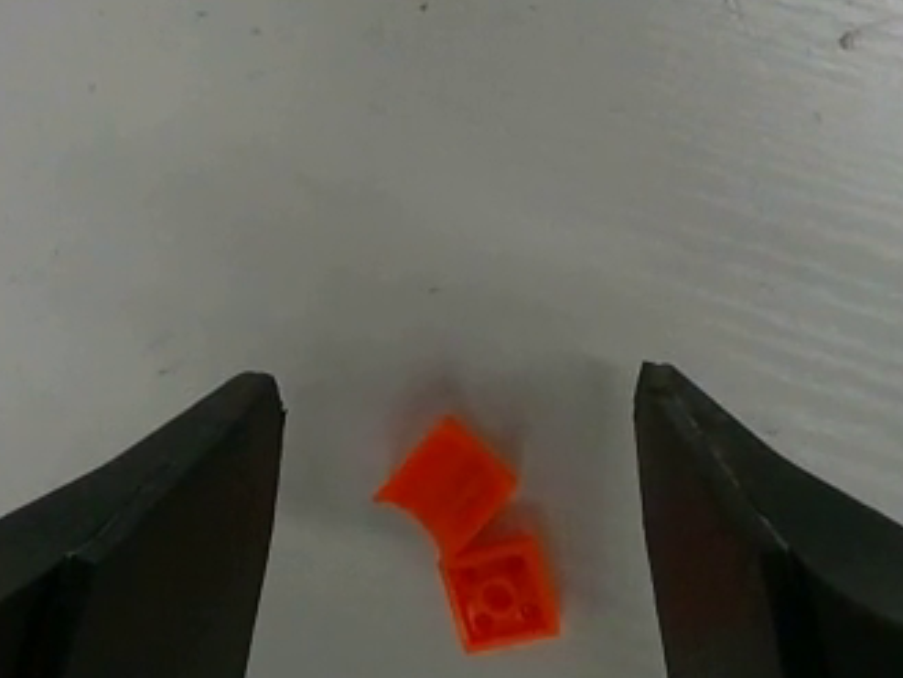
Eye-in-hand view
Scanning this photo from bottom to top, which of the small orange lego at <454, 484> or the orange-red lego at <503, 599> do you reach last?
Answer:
the small orange lego
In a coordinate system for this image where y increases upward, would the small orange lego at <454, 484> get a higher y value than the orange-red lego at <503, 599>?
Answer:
yes
